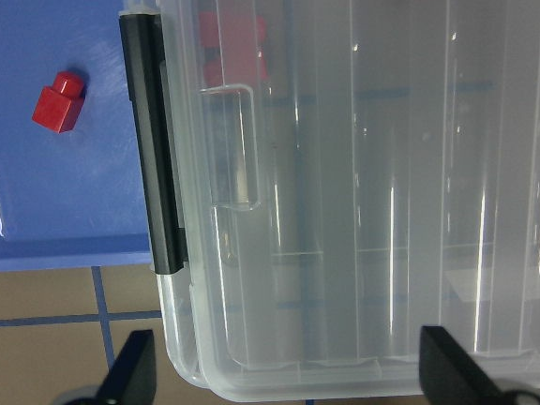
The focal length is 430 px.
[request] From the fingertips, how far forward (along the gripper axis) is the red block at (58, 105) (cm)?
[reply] around 27.6 centimeters
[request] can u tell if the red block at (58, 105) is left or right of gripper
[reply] left
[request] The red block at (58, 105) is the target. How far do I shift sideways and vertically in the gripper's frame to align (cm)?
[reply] left by 20.2 centimeters; up by 10.1 centimeters
